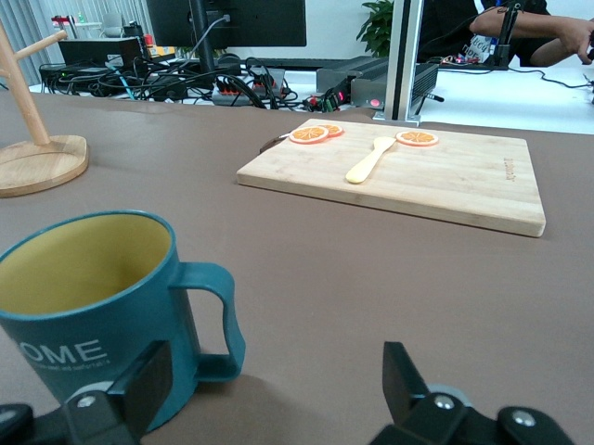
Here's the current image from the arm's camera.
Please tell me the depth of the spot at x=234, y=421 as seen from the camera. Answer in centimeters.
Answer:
19.6 cm, roughly.
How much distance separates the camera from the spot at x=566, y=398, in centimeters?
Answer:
Looks like 20.1 cm.
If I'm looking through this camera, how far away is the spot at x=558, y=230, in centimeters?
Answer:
The spot at x=558, y=230 sits about 34.0 cm away.
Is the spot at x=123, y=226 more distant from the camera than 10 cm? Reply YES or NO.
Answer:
YES.
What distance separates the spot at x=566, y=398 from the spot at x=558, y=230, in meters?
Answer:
About 0.193 m.
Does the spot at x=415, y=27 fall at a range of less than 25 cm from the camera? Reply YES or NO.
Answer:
NO.
